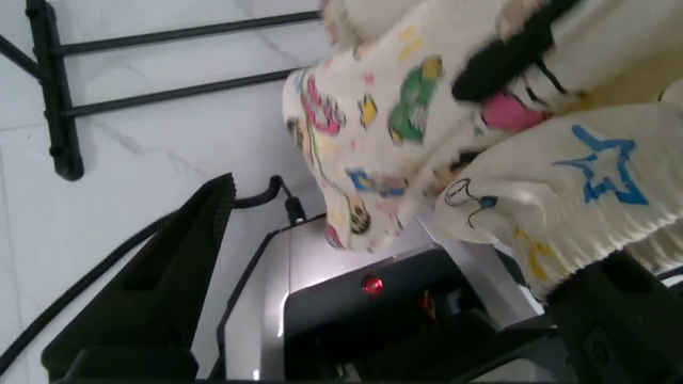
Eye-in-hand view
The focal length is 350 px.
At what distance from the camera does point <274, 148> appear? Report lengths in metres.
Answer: ~0.781 m
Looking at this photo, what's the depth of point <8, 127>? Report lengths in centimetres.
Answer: ~68.7 cm
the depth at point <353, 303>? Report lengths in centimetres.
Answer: ~50.0 cm
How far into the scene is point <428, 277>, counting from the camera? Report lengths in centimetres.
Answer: ~53.1 cm
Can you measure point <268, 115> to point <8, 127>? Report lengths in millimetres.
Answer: ~518 mm
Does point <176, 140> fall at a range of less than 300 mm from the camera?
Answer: no
